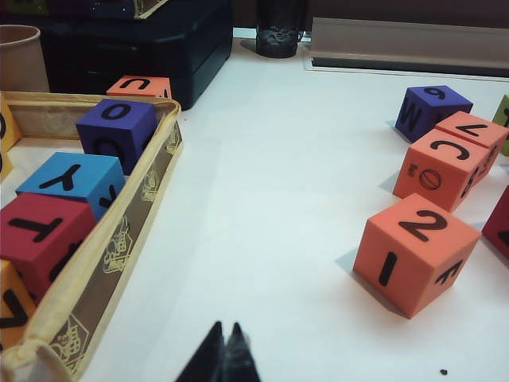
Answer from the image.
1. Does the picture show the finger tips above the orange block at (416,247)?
no
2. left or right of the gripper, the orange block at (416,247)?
right
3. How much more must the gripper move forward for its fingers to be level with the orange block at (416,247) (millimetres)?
108 millimetres
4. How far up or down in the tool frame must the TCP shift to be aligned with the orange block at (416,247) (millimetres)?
53 millimetres down
